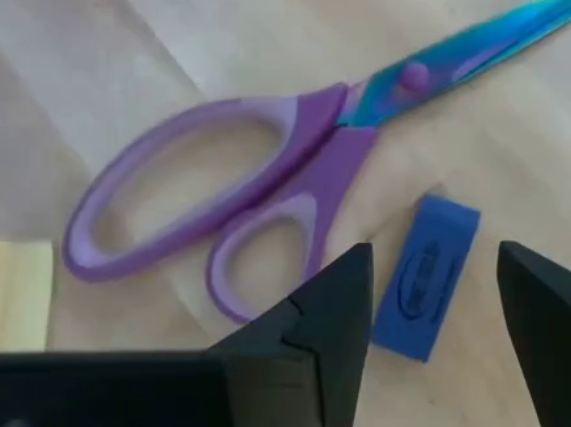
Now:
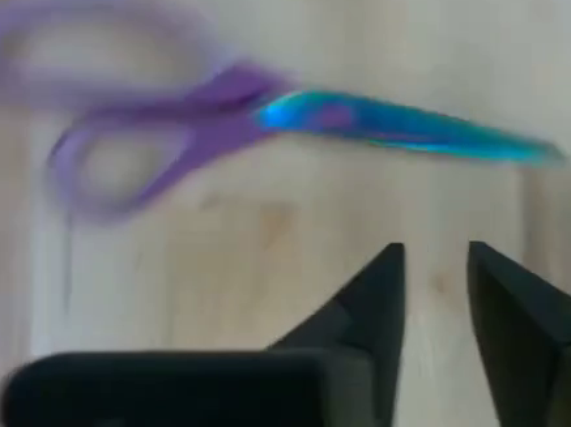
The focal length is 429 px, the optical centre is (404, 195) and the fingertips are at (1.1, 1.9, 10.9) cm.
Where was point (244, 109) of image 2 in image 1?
[335, 131]
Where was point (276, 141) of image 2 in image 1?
[385, 144]
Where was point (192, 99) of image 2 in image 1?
[290, 152]
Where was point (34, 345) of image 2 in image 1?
out of view
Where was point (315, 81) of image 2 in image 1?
[370, 71]
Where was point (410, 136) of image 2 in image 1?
[486, 52]
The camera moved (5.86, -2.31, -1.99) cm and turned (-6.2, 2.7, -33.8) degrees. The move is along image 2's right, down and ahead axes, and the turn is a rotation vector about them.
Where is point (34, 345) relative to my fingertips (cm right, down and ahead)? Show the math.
In image 1: out of view, so can't triangulate
Estimated depth ≈ 14.6 cm
Right of the camera ≈ -12.8 cm
Down from the camera ≈ 5.2 cm
From the fingertips = (right, down, depth) - fingertips = (-12.8, 5.2, 14.6) - (1.1, 1.9, 10.9) = (-13.9, 3.3, 3.7) cm
Between the fingers? no
